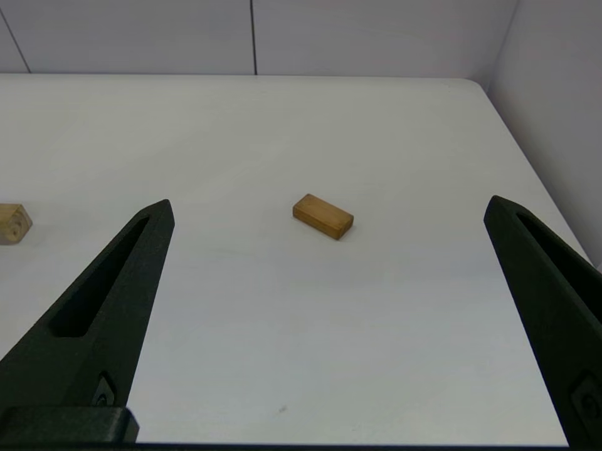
Find which of the spot at (564, 278) and the rectangular block @ (323, 216) lies farther from the camera.
rectangular block @ (323, 216)

Find which of the spot at (312, 67) and the spot at (181, 427) lies farther from the camera.
spot at (312, 67)

Find which of the spot at (46, 360) and the spot at (149, 117) lies farther from the camera.
spot at (149, 117)

Find which of the spot at (109, 59) and the spot at (268, 214) lies farther from the camera.
spot at (109, 59)

what is distance between the rectangular block @ (323, 216) and the spot at (149, 117)
Report lengths in meters. Just the number.
0.353

distance the spot at (268, 214) and the spot at (109, 59)
Report lengths in meters. Just the number.
0.469

